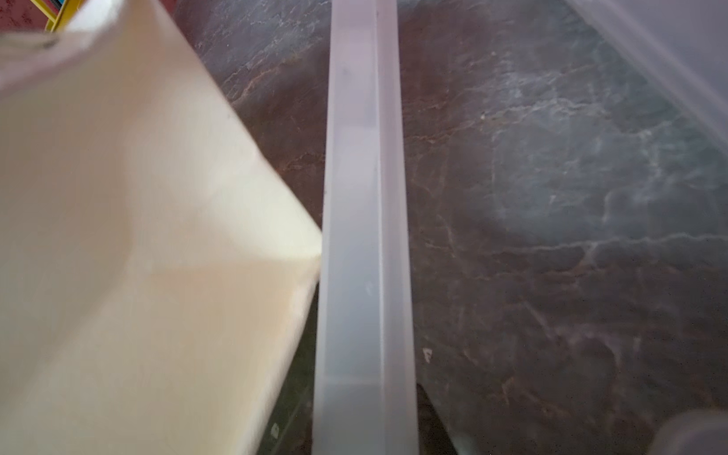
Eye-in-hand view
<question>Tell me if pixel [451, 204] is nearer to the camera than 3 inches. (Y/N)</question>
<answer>N</answer>
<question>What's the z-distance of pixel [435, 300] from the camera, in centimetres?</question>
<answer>14.1 centimetres</answer>
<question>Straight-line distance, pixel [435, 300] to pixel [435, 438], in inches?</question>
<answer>2.9 inches</answer>
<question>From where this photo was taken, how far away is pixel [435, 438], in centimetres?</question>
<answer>7.0 centimetres</answer>
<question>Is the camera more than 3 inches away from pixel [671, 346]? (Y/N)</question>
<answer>Y</answer>
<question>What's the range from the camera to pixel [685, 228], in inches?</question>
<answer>4.0 inches</answer>
